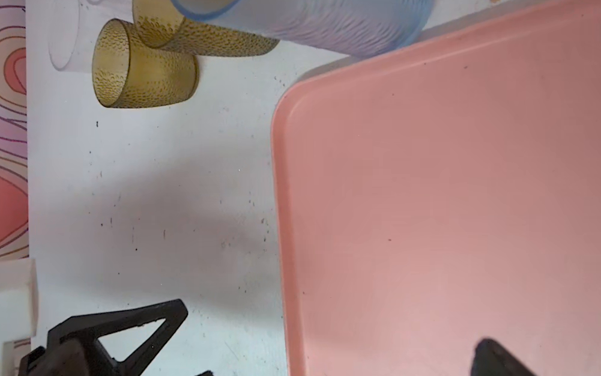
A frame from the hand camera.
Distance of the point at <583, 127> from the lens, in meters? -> 0.198m
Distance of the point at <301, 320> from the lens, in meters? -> 0.314m
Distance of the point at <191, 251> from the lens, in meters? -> 0.400m
